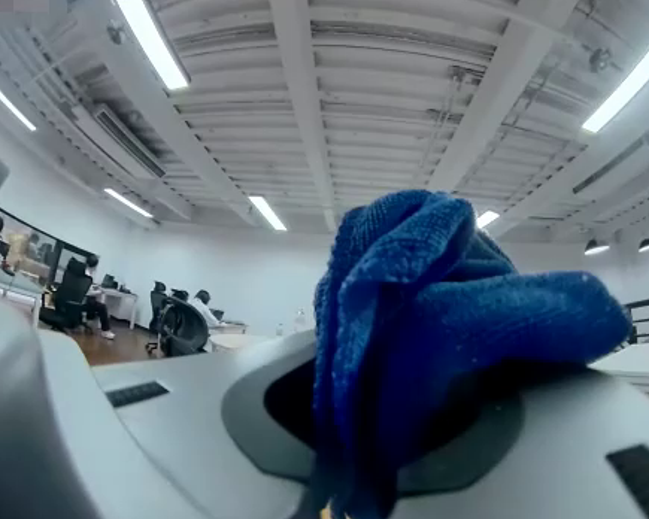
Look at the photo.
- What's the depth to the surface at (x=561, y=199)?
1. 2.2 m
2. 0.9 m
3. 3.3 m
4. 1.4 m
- 1
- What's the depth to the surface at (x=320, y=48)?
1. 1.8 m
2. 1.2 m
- 2
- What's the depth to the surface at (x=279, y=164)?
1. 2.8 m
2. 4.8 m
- 1
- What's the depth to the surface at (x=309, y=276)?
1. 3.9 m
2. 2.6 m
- 1
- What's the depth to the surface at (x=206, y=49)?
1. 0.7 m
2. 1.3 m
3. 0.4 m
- 2
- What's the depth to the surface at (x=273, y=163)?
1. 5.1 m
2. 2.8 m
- 2
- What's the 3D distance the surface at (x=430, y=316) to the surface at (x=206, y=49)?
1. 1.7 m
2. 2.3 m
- 2
